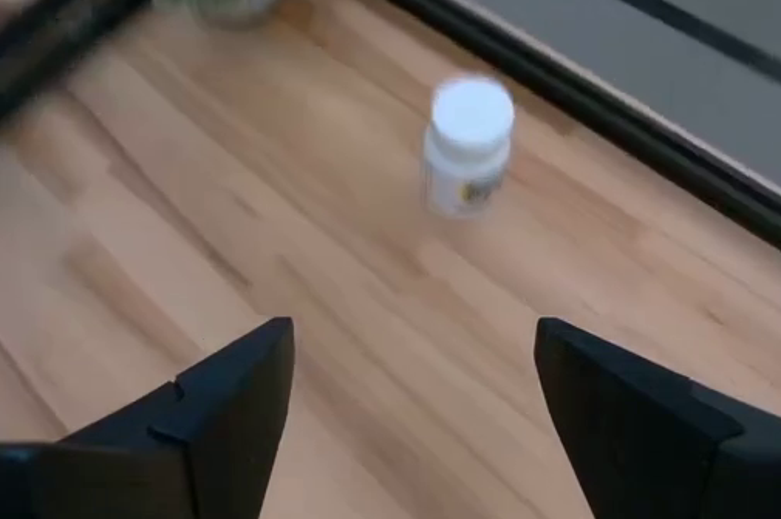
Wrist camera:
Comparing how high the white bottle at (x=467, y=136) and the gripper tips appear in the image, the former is higher.
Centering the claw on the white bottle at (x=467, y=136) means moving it 1.5 inches right and 0.8 inches up.
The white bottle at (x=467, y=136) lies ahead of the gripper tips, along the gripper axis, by 6.7 inches.
